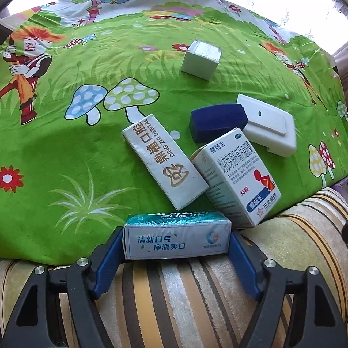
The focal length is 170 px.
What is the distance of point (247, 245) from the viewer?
8.6cm

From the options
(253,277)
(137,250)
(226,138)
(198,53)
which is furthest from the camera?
(198,53)

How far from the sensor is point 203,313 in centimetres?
6.8

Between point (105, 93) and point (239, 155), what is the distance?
0.482ft

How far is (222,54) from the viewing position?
0.218m

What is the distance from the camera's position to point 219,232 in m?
0.099

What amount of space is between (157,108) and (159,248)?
129 mm

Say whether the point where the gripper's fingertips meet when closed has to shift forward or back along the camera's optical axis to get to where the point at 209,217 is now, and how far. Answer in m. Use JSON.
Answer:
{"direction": "back", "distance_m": 0.021}

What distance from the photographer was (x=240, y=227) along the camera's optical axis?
0.380ft

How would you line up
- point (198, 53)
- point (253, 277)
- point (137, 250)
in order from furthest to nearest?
point (198, 53) > point (137, 250) > point (253, 277)

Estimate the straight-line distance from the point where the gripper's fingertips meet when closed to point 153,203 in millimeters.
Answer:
27

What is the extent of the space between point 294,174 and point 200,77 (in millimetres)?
170

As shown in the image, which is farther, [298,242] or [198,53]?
[198,53]

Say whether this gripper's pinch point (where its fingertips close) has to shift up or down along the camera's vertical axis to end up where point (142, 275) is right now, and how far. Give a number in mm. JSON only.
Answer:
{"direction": "down", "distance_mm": 25}

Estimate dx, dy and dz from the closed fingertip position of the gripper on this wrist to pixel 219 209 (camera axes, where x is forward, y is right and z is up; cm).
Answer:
(0.1, 3.6, 1.5)

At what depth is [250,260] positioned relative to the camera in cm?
7.2

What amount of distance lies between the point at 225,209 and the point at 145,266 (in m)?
0.074

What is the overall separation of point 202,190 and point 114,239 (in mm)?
72

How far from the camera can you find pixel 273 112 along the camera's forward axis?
0.524ft

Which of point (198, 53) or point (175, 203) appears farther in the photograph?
point (198, 53)

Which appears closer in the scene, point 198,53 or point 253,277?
point 253,277

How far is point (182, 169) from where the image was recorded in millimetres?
125

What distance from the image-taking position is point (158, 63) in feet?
0.593

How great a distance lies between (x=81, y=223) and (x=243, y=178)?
0.426 ft

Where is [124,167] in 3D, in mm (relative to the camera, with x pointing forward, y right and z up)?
(135, -42, 6)

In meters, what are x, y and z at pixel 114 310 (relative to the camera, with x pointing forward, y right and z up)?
(0.068, -0.035, -0.079)

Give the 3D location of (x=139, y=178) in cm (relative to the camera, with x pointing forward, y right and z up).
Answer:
(13.4, -2.8, -0.4)
